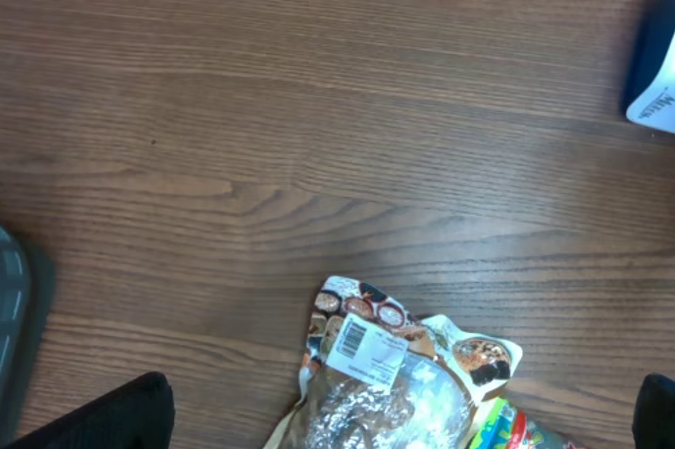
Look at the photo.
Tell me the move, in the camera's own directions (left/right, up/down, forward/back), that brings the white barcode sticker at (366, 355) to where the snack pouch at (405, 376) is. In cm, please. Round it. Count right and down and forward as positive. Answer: 3, 1, 0
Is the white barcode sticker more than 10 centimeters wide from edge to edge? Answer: No.
